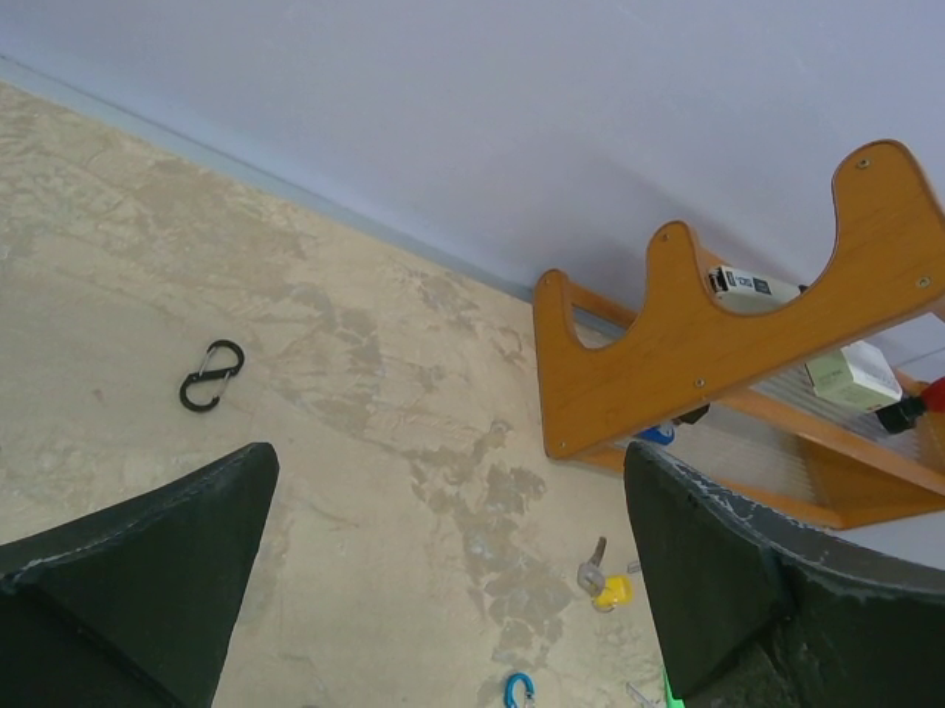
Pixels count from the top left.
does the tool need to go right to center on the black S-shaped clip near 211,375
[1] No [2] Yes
1
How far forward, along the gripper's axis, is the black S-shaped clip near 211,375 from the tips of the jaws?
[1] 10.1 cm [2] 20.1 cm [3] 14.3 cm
3
